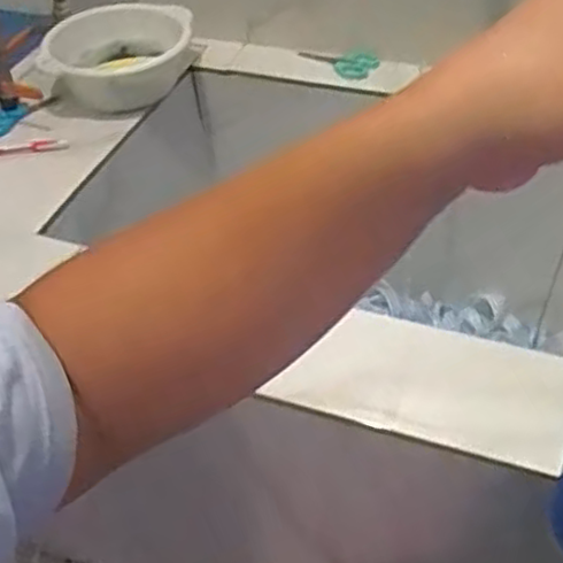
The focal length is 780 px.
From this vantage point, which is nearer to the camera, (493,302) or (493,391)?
(493,391)

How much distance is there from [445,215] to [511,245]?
0.111m

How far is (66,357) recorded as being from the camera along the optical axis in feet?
1.192

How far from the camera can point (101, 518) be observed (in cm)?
105.5

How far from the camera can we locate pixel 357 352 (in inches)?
28.58

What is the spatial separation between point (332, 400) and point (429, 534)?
238 mm

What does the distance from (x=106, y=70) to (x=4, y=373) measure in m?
0.794

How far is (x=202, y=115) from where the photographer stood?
112.5 centimetres

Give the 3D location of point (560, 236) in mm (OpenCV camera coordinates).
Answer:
(404, -66, 1151)

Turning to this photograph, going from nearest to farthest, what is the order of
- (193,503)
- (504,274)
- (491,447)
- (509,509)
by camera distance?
(491,447)
(509,509)
(193,503)
(504,274)

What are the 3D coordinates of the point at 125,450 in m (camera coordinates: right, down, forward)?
(-0.078, 0.084, 0.391)

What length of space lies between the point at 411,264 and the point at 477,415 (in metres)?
0.570

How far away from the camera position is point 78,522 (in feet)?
3.508

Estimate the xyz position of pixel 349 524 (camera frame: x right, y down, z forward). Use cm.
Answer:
(7.6, 26.9, 88.1)

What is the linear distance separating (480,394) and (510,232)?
1.737 ft

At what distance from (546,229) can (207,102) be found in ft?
1.741

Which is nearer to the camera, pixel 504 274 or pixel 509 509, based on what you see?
pixel 509 509

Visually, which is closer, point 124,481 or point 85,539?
point 124,481

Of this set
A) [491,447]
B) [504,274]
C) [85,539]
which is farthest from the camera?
[504,274]

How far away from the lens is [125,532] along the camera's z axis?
1046 millimetres

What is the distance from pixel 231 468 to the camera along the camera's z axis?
92.3 centimetres

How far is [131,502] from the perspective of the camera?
1010 mm

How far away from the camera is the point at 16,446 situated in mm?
312
